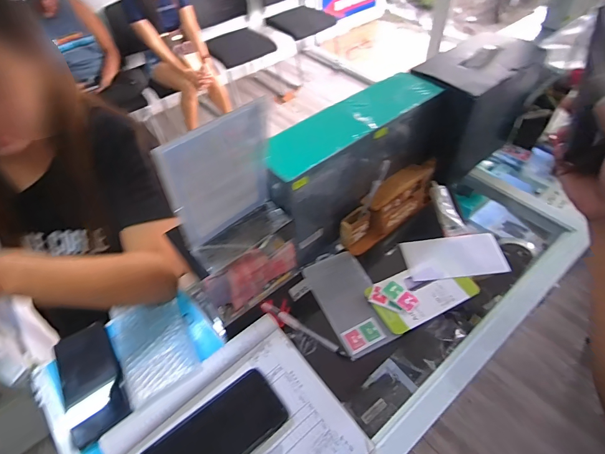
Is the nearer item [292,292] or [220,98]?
[292,292]

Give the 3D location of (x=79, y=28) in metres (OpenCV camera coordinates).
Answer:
(-1.217, -1.083, 1.984)

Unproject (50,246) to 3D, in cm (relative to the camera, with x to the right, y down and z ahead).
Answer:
(-43.1, 3.3, 62.1)

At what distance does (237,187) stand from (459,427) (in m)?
1.28

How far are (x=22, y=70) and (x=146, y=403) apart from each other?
0.45m

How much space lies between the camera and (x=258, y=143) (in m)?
0.41

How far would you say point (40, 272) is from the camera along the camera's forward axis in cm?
42.3

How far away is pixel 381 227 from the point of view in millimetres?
620

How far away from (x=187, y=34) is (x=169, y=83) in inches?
12.11

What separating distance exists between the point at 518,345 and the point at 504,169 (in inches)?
32.34

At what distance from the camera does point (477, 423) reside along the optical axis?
4.201 ft

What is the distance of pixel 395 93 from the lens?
57.5 cm

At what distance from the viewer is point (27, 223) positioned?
1.972ft

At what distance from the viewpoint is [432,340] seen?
0.72m

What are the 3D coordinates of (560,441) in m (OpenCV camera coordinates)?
(0.905, 0.753, 1.274)

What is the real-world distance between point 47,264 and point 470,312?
0.77 metres

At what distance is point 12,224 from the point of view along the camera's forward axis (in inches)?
23.40

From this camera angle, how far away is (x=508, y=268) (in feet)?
1.89

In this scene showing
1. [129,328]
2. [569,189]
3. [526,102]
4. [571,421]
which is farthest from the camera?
[571,421]

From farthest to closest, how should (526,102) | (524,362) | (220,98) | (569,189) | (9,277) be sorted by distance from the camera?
(220,98)
(524,362)
(526,102)
(569,189)
(9,277)

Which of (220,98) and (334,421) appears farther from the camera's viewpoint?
(220,98)

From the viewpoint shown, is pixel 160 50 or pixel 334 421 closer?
pixel 334 421

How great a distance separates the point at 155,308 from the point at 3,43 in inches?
15.36
